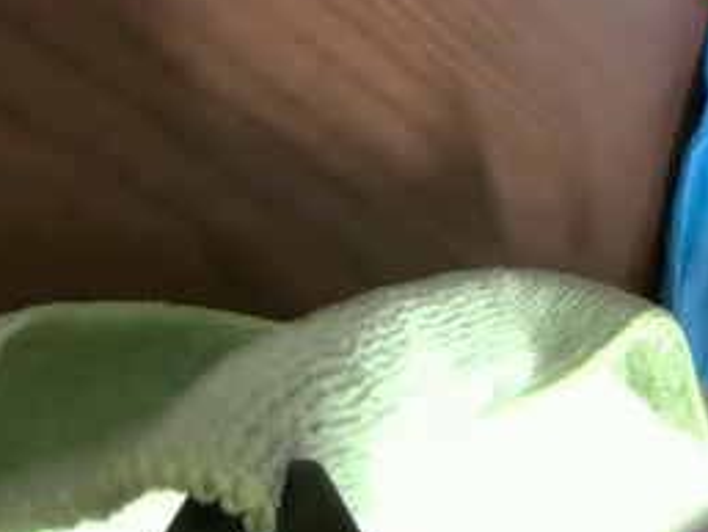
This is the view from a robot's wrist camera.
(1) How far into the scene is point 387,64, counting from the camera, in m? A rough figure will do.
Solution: Roughly 0.25 m from the viewpoint.
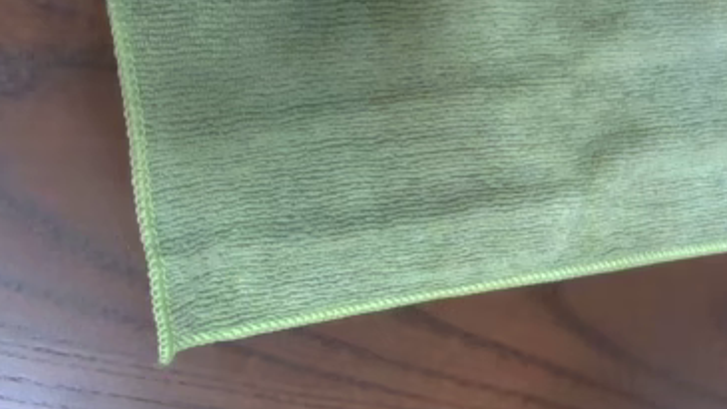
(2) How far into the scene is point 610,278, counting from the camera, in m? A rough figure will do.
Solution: Roughly 0.26 m from the viewpoint.
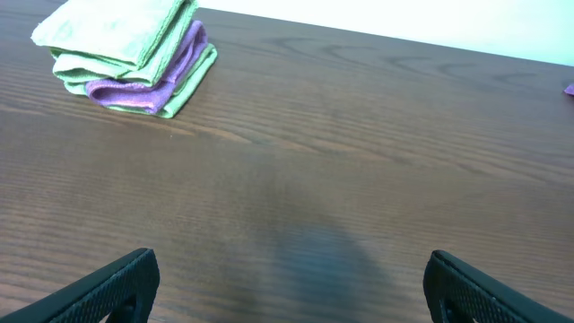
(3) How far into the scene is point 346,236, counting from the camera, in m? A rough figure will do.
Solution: Roughly 0.25 m from the viewpoint.
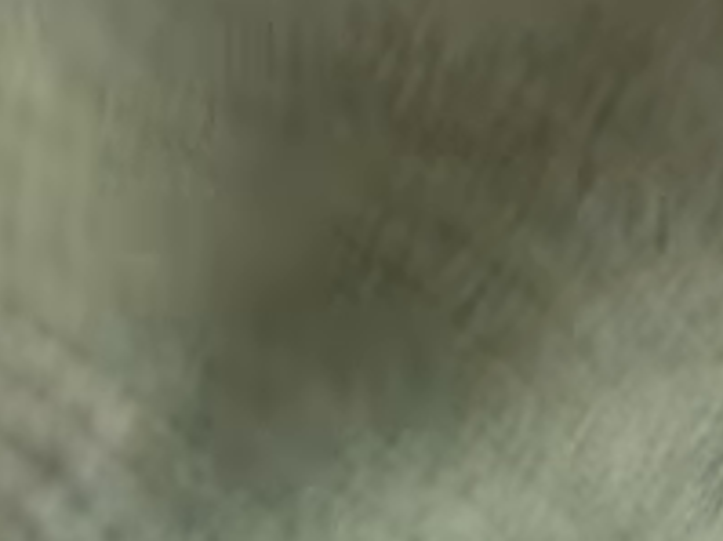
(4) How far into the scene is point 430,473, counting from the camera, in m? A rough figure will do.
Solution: Roughly 0.16 m from the viewpoint.
